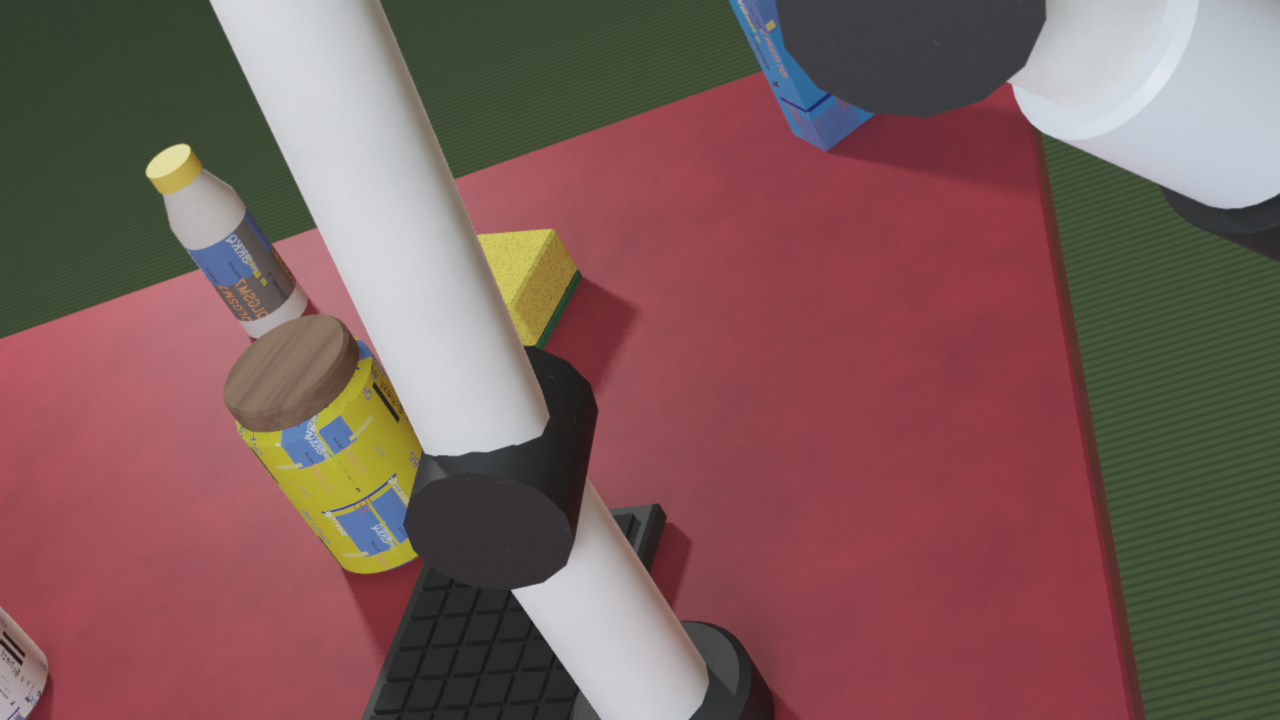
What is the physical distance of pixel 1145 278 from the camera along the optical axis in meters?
2.30

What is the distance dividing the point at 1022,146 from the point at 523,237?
0.934ft

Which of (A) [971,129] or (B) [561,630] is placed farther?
(A) [971,129]

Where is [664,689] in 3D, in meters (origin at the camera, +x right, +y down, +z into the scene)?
(0.010, 0.138, 0.920)

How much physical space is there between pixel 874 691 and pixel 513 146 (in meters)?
2.15

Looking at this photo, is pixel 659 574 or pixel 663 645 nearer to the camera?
pixel 663 645

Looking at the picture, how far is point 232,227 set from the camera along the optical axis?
1321 millimetres

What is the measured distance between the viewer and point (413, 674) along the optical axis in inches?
41.60

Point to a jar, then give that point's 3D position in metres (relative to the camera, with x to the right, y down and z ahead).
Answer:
[330, 437], at (-0.153, 0.038, 1.085)

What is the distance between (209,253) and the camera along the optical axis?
132.4cm

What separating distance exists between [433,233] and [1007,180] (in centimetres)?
48.3

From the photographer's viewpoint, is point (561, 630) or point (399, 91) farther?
point (561, 630)

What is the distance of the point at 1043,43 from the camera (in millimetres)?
571

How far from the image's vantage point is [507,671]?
3.388 ft

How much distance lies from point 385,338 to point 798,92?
491mm

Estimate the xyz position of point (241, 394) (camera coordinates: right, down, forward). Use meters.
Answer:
(-0.199, 0.017, 1.096)

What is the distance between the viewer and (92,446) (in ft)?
4.47

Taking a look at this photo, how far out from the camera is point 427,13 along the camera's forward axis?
135.54 inches
